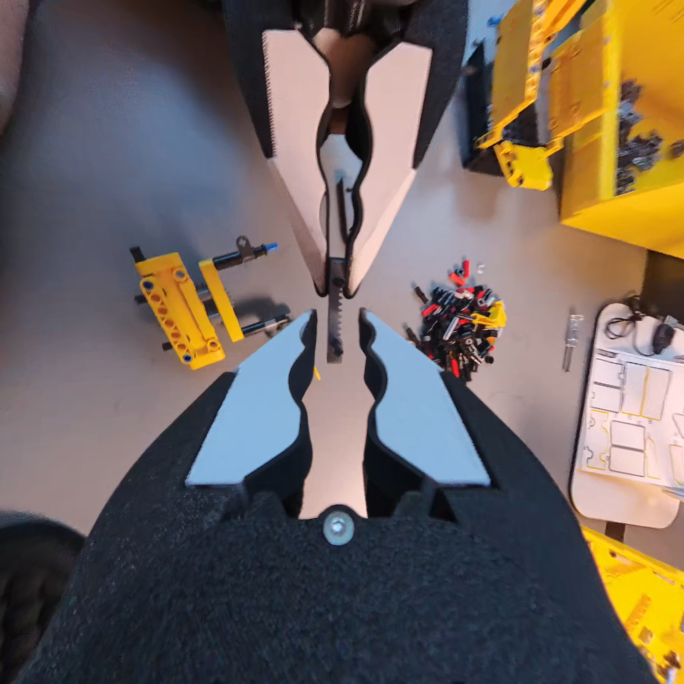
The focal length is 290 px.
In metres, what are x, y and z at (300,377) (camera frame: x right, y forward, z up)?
(-0.014, 0.099, -0.012)

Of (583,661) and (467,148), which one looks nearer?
(583,661)

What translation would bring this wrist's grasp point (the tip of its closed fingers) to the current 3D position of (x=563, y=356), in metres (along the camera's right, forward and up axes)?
(0.227, 0.142, -0.029)

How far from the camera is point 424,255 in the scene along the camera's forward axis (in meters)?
0.255

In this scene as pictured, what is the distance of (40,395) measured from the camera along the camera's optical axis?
0.178m

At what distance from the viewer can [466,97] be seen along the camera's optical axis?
0.891 ft

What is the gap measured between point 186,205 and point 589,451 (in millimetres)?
424

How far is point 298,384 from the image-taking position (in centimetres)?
9.7

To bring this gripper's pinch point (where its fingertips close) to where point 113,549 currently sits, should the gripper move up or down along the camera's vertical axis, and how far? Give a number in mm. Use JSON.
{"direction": "down", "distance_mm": 52}

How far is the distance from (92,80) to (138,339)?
174 mm

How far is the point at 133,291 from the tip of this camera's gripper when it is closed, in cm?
14.7

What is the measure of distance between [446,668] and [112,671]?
43 millimetres

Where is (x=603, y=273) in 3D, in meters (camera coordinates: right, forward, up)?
(0.285, 0.313, 0.074)

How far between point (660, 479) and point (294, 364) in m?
0.416

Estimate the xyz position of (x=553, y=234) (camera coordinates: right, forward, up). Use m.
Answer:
(0.217, 0.296, 0.110)

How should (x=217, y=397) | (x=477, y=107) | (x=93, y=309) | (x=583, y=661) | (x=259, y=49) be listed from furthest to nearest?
(x=477, y=107) > (x=93, y=309) > (x=259, y=49) > (x=217, y=397) > (x=583, y=661)

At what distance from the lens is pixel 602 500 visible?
297 millimetres

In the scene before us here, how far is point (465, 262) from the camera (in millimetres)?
262

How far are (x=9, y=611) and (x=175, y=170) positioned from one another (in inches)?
11.00

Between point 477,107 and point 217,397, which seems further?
point 477,107

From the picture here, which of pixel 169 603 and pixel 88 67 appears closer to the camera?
pixel 169 603

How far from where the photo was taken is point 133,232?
0.194 metres

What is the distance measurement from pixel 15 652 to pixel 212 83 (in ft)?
1.224

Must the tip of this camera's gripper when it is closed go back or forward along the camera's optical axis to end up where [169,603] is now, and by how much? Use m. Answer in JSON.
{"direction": "back", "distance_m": 0.110}

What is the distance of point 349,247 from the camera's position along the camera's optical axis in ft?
0.451

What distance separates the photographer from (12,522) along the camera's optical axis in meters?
0.172

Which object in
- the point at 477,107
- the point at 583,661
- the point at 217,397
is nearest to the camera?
the point at 583,661
